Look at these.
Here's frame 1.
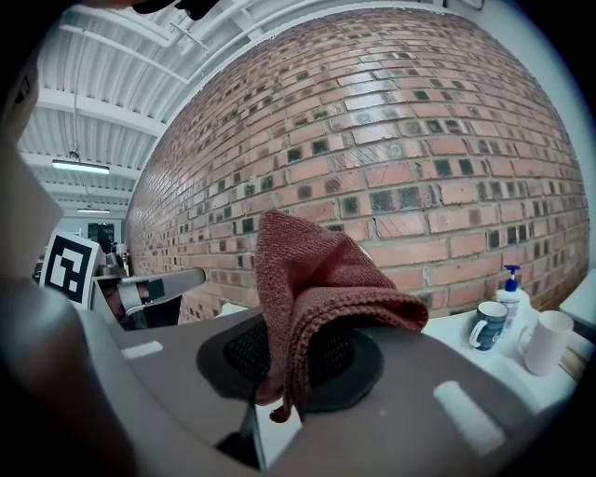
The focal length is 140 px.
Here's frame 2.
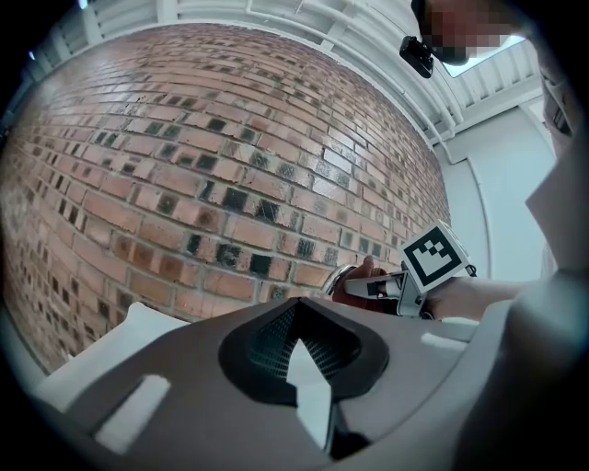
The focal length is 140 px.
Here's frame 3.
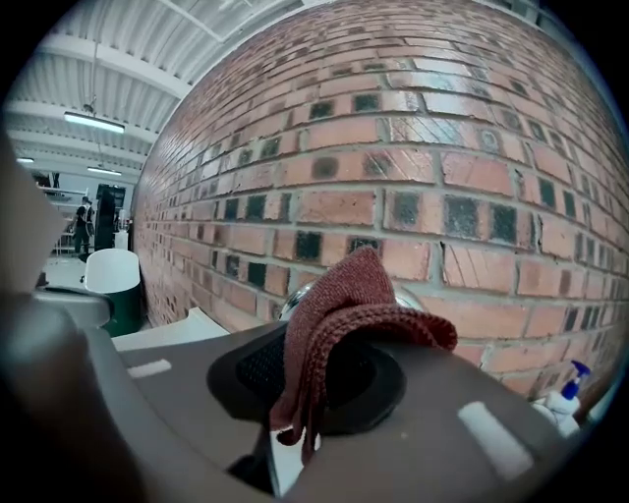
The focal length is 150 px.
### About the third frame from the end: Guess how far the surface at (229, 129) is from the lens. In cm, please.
~50.2 cm.

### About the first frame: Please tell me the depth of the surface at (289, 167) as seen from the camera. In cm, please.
~38.5 cm.

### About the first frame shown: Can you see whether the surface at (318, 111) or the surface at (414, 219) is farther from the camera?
The surface at (318, 111).

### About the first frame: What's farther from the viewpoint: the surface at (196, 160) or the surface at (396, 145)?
The surface at (196, 160).

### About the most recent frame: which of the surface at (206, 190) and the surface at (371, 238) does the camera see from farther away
The surface at (206, 190).

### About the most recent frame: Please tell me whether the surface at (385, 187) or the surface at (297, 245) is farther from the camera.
The surface at (297, 245).

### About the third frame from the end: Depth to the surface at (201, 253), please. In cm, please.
~57.3 cm.

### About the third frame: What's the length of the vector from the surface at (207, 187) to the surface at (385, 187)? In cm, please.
~43.2 cm.

